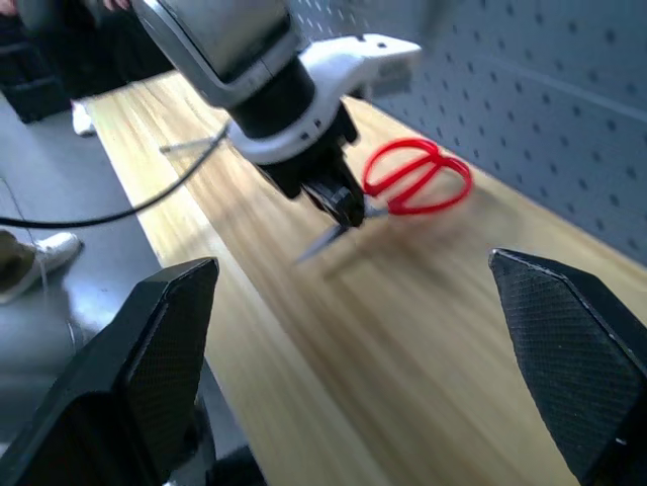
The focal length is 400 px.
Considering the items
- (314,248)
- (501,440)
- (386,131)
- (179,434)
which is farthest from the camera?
(386,131)

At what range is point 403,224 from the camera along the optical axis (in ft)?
1.102

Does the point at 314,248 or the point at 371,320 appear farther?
the point at 314,248

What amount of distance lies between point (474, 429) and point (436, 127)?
0.289 meters

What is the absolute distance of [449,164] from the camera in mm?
368

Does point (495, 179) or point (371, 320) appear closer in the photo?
point (371, 320)

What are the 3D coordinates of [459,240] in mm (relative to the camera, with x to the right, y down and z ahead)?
(112, 0, 319)

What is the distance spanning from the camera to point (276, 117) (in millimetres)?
212

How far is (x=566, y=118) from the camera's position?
286 millimetres

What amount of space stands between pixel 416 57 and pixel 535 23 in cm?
11.3

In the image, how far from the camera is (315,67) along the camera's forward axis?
0.722 feet

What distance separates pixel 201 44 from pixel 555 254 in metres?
0.281

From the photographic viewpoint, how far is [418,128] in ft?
1.412

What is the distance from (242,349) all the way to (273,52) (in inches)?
7.20

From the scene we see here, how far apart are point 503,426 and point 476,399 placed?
19mm

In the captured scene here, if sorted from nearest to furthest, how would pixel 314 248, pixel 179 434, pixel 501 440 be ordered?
pixel 179 434 < pixel 501 440 < pixel 314 248

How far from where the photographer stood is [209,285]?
9.3cm

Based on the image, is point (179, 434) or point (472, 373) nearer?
point (179, 434)

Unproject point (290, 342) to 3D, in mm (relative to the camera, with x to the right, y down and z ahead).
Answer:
(-19, 68, 268)

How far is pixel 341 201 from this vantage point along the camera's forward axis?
25.2 cm

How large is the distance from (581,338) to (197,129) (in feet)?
1.564

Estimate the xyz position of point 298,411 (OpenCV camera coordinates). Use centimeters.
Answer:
(-1.2, 10.1, 23.6)

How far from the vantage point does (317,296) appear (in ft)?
0.960
